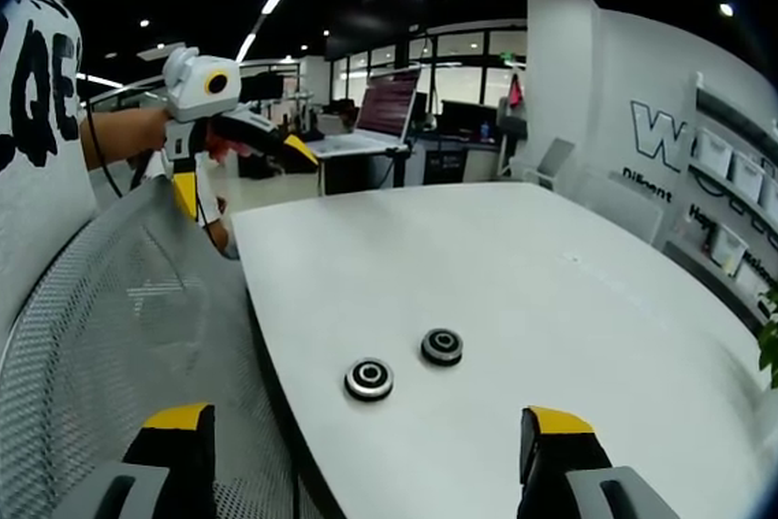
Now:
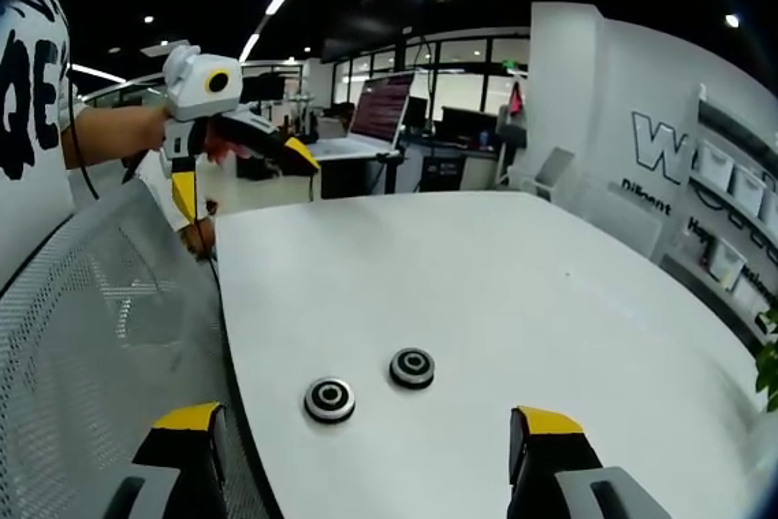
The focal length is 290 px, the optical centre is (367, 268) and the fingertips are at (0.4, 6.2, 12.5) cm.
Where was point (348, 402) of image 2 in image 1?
[387, 380]
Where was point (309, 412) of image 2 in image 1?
[350, 391]
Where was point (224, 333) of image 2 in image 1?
[255, 324]
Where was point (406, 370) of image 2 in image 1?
[437, 348]
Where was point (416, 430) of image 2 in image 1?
[450, 406]
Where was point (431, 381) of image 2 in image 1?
[460, 358]
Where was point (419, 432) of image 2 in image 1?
[453, 406]
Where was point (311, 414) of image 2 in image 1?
[352, 392]
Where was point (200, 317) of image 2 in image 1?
[223, 311]
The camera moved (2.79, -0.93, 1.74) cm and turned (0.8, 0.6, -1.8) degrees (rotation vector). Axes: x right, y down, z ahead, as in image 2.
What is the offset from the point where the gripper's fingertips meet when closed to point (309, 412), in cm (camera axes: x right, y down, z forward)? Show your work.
Same point in image 1: (350, 391)
Lens distortion: too large to triangulate
Depth ≈ 22.0 cm
Right of the camera ≈ -4.9 cm
Down from the camera ≈ 12.1 cm
From the fingertips = (right, down, depth) - fingertips = (-4.9, 12.1, 22.0) - (0.4, 6.2, 12.5) = (-5.3, 5.9, 9.5) cm
Would the fingertips close on that exact spot? no
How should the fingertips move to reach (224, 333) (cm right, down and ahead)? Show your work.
Same point in image 1: (255, 324)
Lens distortion: too large to triangulate
Depth ≈ 31.8 cm
Right of the camera ≈ -17.4 cm
Down from the camera ≈ 7.9 cm
From the fingertips = (right, down, depth) - fingertips = (-17.4, 7.9, 31.8) - (0.4, 6.2, 12.5) = (-17.8, 1.7, 19.3) cm
Would the fingertips close on that exact spot? no
